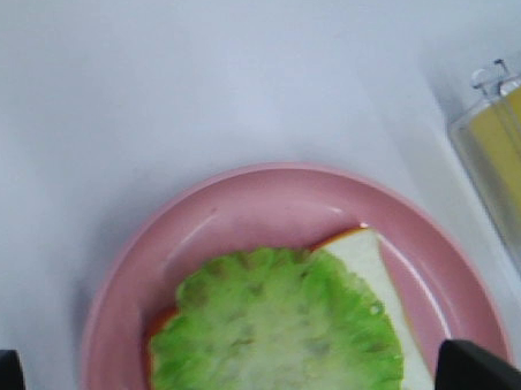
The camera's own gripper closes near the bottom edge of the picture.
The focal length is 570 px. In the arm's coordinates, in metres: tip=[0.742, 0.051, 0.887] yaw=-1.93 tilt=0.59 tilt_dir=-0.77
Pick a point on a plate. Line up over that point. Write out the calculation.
Plate: at (271, 204)
Going straight down, the gripper lands at: (140, 357)
Error right in the image ≈ 0.063 m
Error up in the image ≈ 0.075 m
Image right, in the arm's axes = (cos(yaw), sin(yaw)) = (cos(-1.93), sin(-1.93)) = (-0.352, -0.936)
Image up, in the arm's axes = (-sin(yaw), cos(yaw)) = (0.936, -0.352)
Move = error right × image right + error up × image up = 0.063 × (-0.352, -0.936) + 0.075 × (0.936, -0.352) = (0.048, -0.085) m
Target = tip + move = (0.742, 0.051) + (0.048, -0.085) = (0.790, -0.034) m
Length of the move = √(0.048² + (-0.085)²) = 0.098 m
Lined up already (within 0.02 m)? 0.098 ≥ 0.02, so no
